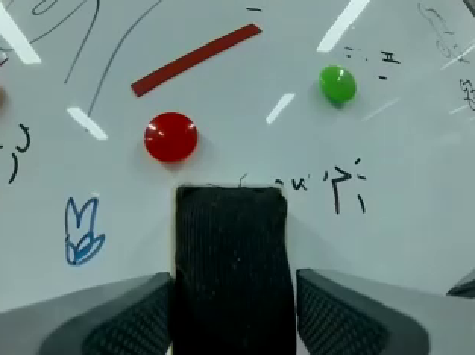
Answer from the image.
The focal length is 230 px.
(1) How wide does the hand have to open to take the red magnet at x=170, y=132?
Options: 1 centimeter | 3 centimeters
Solution: 3 centimeters
(2) Which sits further from the lens, the red magnet at x=170, y=132 or the green magnet at x=336, y=81?
Options: the green magnet | the red magnet
Solution: the green magnet
